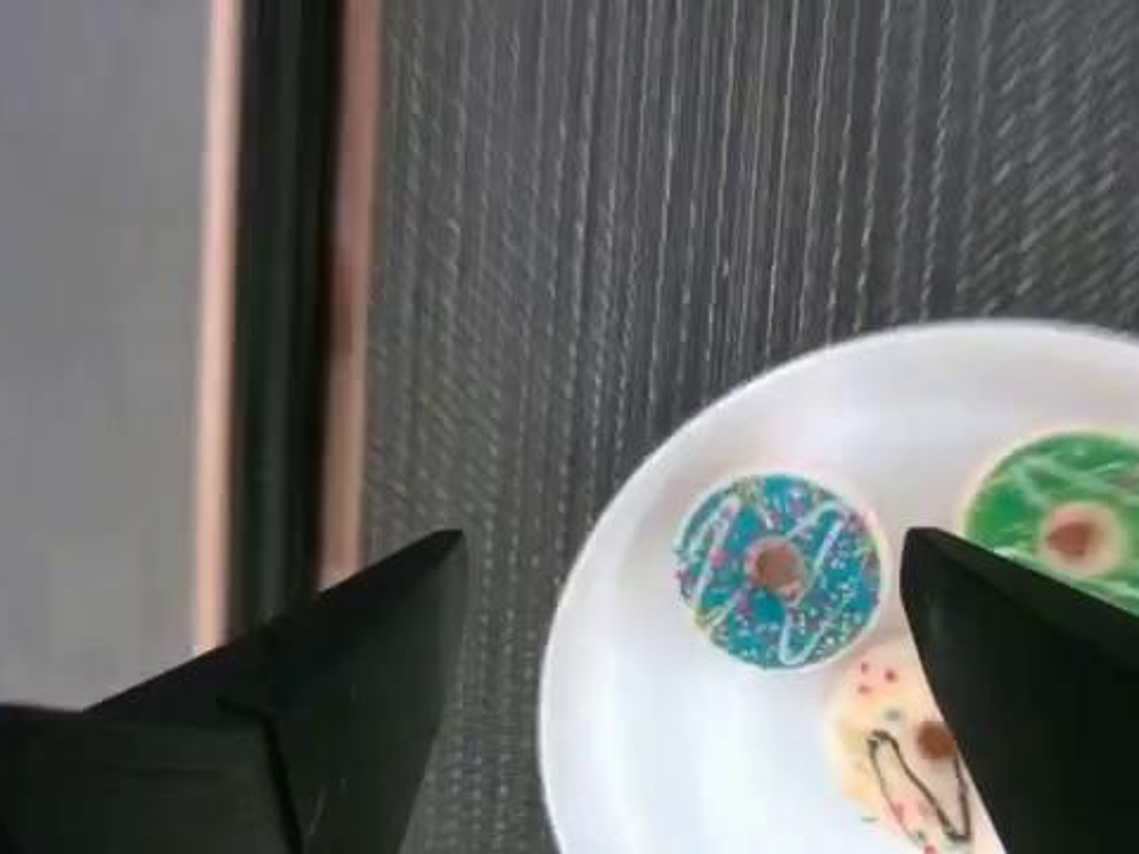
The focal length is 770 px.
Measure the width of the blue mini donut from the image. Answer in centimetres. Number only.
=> 4.3
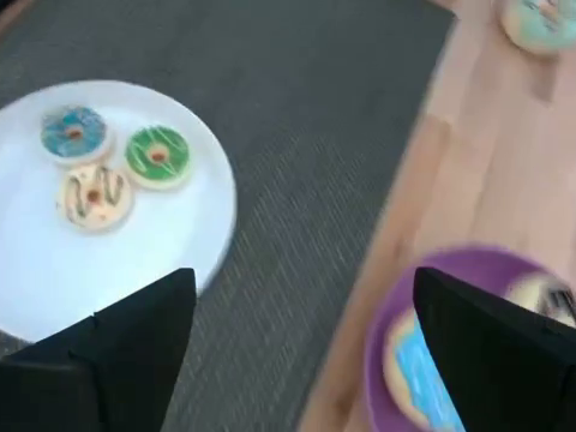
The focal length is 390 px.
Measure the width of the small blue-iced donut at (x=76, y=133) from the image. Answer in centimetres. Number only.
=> 4.6
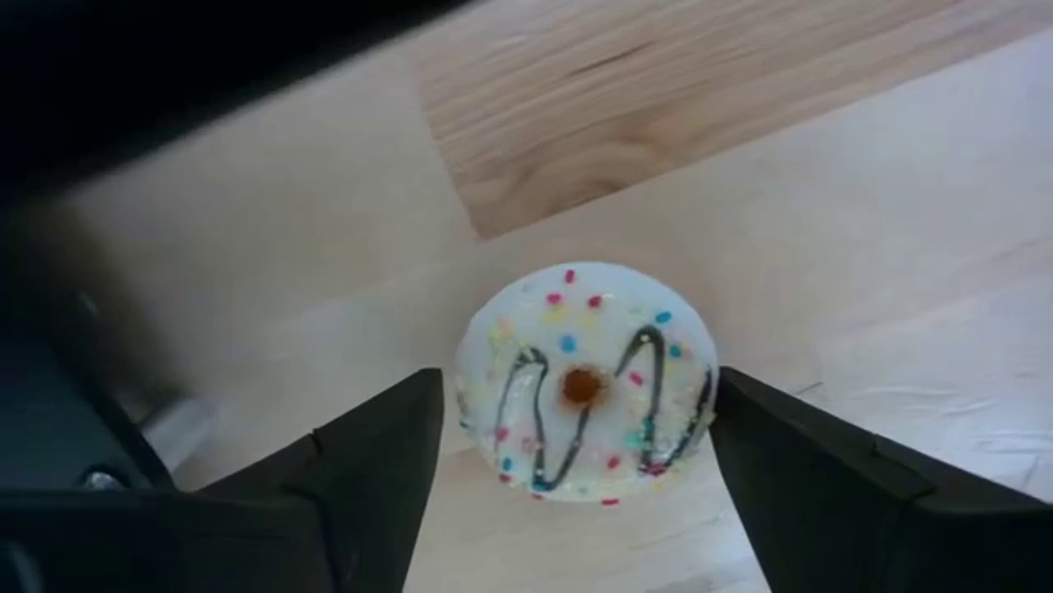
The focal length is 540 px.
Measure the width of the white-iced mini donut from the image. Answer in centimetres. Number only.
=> 4.8
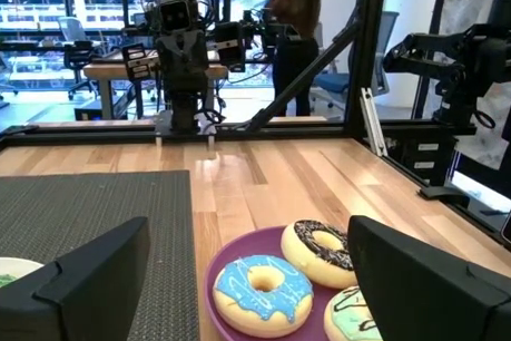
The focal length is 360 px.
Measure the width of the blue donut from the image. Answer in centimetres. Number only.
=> 6.5
